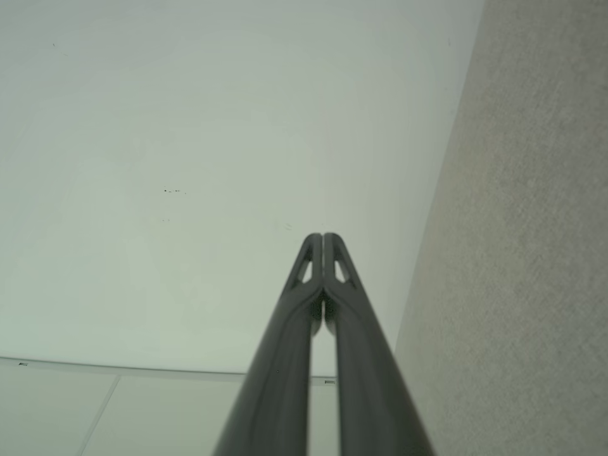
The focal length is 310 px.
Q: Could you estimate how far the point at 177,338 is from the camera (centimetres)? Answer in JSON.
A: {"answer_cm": 81.4}
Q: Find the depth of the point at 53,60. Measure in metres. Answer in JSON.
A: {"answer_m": 0.509}
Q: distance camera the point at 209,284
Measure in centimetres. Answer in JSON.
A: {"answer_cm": 71.4}
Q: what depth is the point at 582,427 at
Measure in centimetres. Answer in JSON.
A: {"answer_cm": 14.5}
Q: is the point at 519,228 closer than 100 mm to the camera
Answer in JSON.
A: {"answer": false}
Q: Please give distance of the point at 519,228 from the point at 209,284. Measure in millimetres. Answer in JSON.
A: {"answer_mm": 641}
